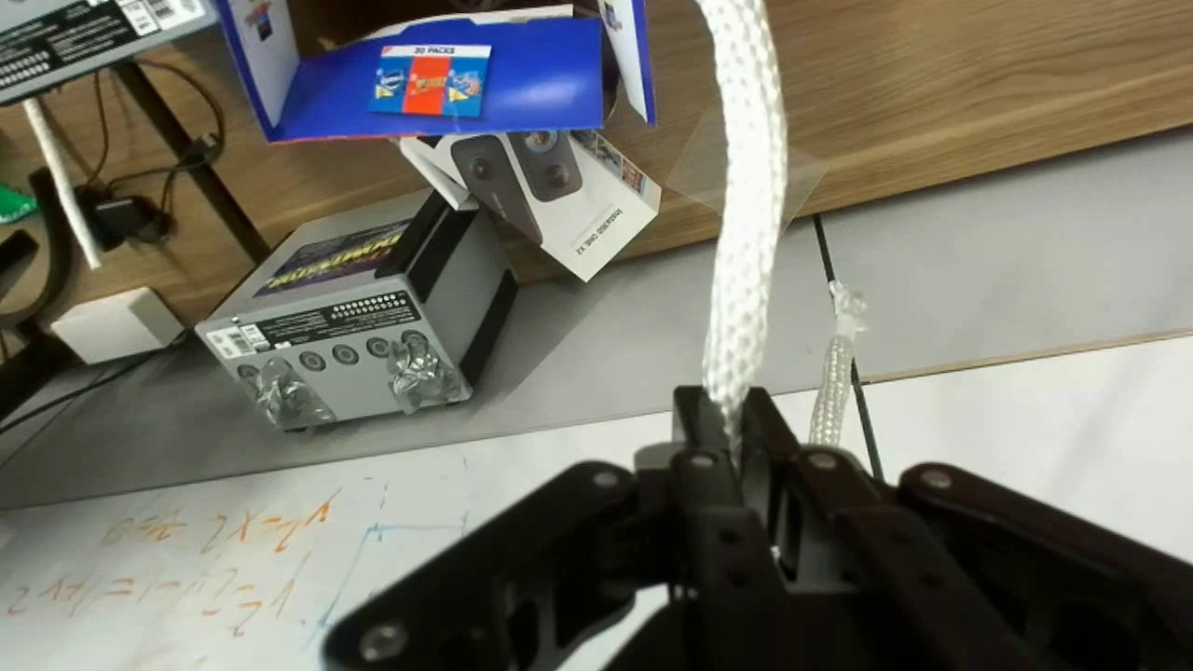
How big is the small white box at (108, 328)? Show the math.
Real span ≈ 15.4 cm
Opposite edges: (62, 340), (171, 313)
Span in the image = √((171 − 62)² + (340 − 313)²) = 112 px
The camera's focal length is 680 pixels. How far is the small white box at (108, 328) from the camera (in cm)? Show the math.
Distance from the camera = focal length × real span / span in the image = 680 × 15.4 / 112 = 93.5 cm
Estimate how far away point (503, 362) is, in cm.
71.6
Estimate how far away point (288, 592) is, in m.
0.556
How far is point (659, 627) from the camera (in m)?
0.090
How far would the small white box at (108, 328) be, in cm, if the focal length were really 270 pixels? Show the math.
Distance from the camera = focal length × real span / span in the image = 270 × 15.4 / 112 = 37.1 cm
